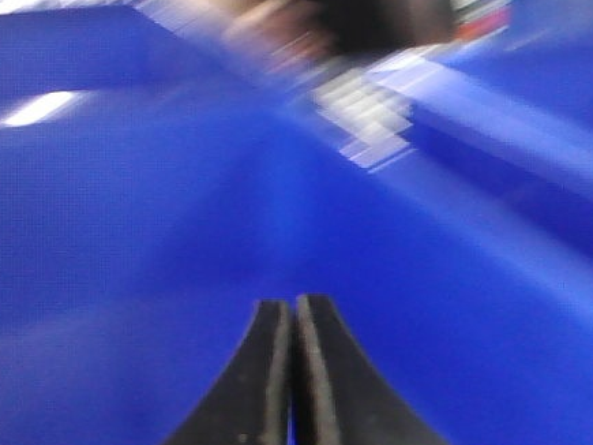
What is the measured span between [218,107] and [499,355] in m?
0.271

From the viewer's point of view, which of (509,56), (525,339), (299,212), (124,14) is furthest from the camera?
(124,14)

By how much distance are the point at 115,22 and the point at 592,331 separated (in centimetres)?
82.6

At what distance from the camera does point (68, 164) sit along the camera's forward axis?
47.0 cm

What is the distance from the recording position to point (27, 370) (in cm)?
47.8

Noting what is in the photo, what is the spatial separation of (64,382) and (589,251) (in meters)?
0.355

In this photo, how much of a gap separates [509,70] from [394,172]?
302 mm

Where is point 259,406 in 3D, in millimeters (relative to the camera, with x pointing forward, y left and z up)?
(84, 4, -22)

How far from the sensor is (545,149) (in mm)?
438

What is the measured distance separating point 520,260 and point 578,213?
0.127m

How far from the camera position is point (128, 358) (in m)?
0.491

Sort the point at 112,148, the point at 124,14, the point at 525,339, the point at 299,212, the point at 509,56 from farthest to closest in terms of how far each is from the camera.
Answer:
the point at 124,14 → the point at 509,56 → the point at 299,212 → the point at 112,148 → the point at 525,339

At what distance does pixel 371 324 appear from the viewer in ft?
1.514

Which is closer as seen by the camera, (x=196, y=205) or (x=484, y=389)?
(x=484, y=389)

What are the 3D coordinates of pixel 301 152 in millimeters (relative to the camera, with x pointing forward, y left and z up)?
(517, -5, 54)

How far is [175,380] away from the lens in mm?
471

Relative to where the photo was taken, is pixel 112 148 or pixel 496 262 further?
pixel 112 148

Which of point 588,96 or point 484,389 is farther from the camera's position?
point 588,96

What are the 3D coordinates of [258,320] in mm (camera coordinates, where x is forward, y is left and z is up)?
(110, 6, -16)

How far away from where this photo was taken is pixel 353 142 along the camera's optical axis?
0.450 metres

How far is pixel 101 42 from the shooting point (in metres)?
0.945

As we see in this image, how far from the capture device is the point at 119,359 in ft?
1.604

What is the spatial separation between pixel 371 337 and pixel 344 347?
37.4 centimetres
